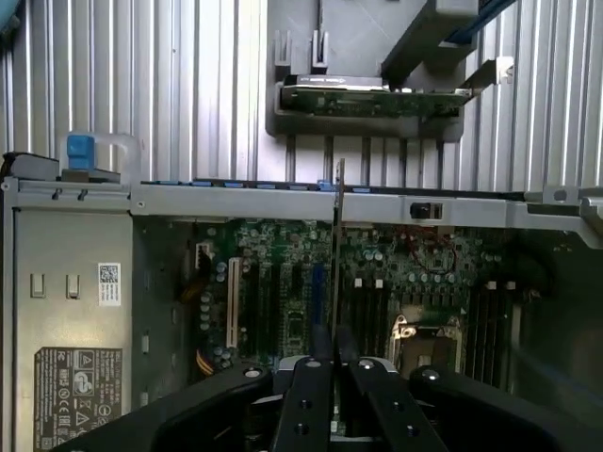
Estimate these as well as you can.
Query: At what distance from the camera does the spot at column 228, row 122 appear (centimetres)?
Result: It's about 37.7 centimetres away.
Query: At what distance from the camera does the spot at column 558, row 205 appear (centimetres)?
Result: It's about 24.4 centimetres away.
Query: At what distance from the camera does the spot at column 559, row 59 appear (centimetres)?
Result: It's about 39.8 centimetres away.
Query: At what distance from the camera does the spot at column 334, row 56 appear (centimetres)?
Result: It's about 37.4 centimetres away.
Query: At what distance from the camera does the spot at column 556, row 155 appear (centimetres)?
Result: It's about 40.1 centimetres away.
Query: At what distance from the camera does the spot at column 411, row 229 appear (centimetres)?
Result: It's about 37.0 centimetres away.
